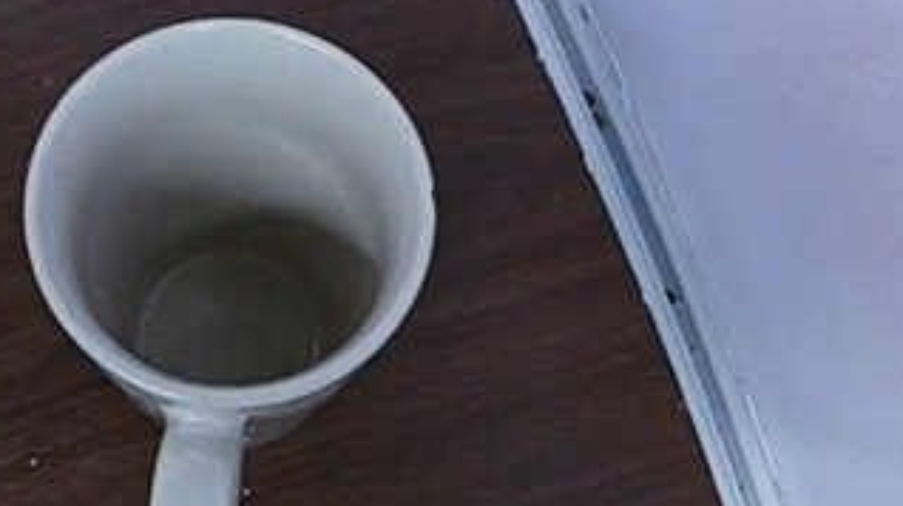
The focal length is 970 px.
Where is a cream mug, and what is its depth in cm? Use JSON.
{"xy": [231, 189], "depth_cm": 29.2}
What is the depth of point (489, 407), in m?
0.35
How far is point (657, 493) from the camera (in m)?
0.35
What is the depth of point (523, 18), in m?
0.40
